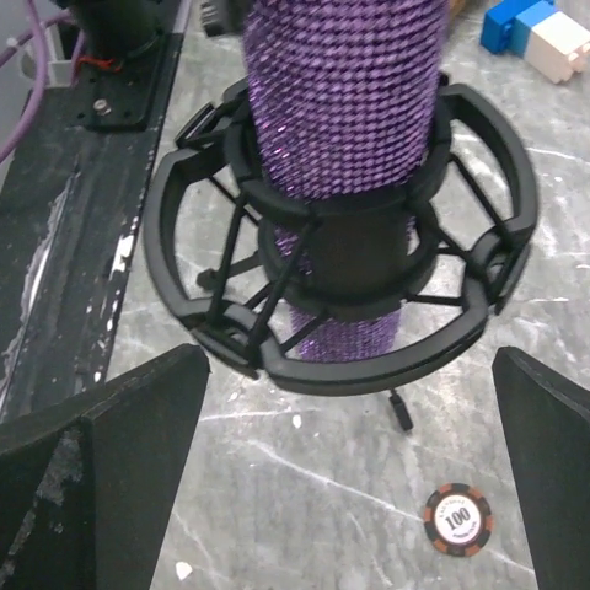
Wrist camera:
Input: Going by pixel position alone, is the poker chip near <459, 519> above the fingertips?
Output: No.
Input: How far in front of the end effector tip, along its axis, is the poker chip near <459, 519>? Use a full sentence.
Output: Moving straight along its axis, the tool tip reaches the level of the poker chip near <459, 519> after 1.7 cm.
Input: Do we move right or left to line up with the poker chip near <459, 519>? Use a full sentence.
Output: Measured against the claw, the poker chip near <459, 519> lies right.
